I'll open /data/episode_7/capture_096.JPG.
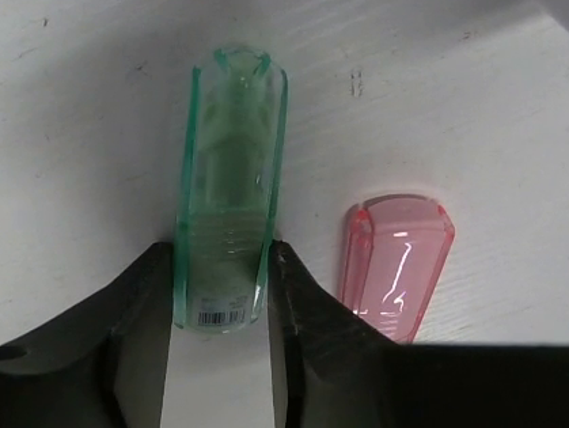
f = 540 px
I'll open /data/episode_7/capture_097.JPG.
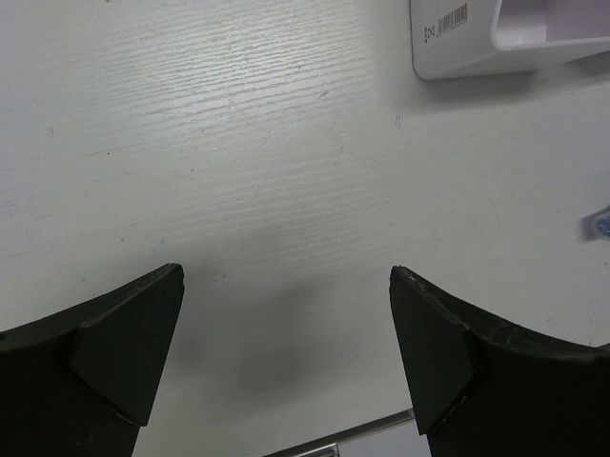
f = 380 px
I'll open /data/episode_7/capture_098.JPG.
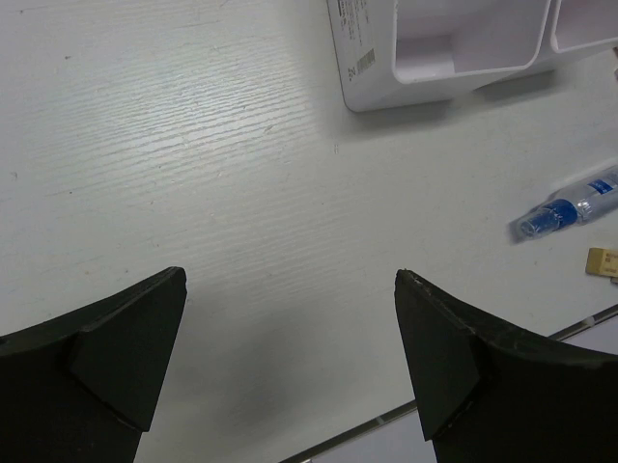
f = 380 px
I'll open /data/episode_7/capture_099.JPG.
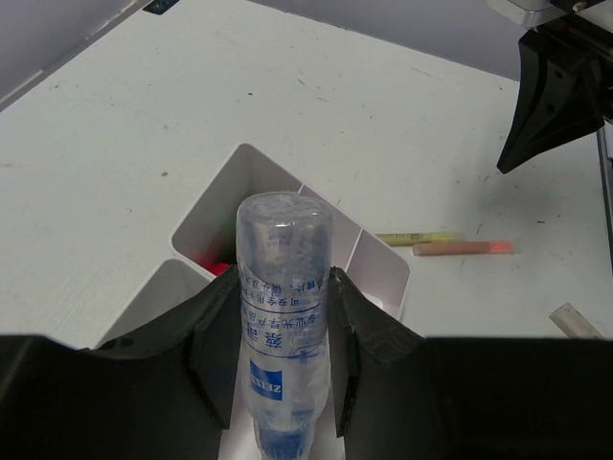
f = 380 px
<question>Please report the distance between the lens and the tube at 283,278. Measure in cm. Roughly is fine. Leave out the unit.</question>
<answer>12</answer>
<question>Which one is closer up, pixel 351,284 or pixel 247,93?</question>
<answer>pixel 351,284</answer>
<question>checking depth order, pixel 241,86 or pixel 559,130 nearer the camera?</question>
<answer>pixel 559,130</answer>
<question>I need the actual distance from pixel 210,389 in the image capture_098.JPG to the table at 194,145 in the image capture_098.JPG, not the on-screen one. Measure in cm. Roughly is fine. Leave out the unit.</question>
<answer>16</answer>
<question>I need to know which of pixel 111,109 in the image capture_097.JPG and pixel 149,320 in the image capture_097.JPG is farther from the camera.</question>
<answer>pixel 111,109 in the image capture_097.JPG</answer>
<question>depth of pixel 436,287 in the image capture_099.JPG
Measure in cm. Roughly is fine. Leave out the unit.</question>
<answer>36</answer>
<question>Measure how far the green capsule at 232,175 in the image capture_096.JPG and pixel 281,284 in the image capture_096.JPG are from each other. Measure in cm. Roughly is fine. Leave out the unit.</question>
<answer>3</answer>
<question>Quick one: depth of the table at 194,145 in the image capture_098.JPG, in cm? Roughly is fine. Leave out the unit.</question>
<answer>24</answer>
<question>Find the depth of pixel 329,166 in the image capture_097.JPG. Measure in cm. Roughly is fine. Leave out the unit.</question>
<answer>23</answer>
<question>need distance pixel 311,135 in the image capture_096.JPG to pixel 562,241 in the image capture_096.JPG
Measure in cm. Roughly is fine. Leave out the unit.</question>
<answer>9</answer>
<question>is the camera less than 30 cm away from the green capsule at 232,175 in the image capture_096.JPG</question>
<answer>yes</answer>
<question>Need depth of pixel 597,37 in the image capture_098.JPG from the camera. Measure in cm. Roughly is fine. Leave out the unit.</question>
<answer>28</answer>
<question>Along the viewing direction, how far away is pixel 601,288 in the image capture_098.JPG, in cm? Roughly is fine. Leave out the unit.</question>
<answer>34</answer>
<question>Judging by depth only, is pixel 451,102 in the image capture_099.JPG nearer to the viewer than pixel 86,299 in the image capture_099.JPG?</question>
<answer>no</answer>
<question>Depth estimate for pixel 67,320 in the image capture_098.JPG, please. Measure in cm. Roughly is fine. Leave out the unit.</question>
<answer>9</answer>
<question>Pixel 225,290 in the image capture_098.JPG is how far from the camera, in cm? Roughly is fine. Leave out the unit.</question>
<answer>25</answer>
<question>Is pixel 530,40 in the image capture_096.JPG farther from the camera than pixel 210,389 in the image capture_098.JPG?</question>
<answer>no</answer>
